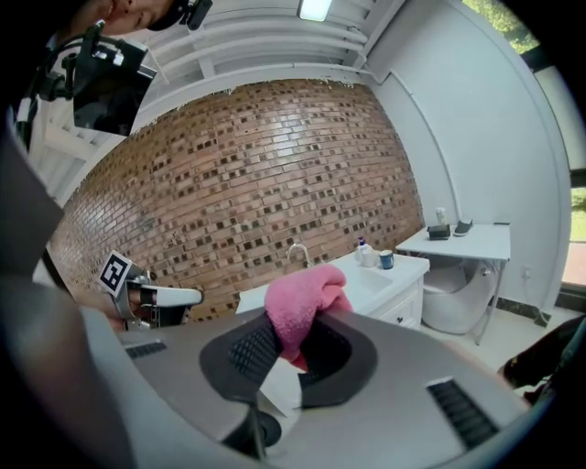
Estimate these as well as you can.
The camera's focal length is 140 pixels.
The faucet located at <307, 256> to the spot at <169, 201>, how far (mm)? Say it as you would aloud.
=> one thousand thirty-seven millimetres
Estimate the distance between the camera and the faucet located at <307, 256>. Report lengths in mm. Say it as you would aloud.
=> eight hundred sixty millimetres
what depth is the spot at <205, 310> at
Report lengths in mm. Say it as you would aloud.
=> eight hundred thirty-three millimetres
From where this photo was taken, how far away is the spot at <268, 147> (mm)? Say it as you would aloud.
=> eight hundred eighty-five millimetres
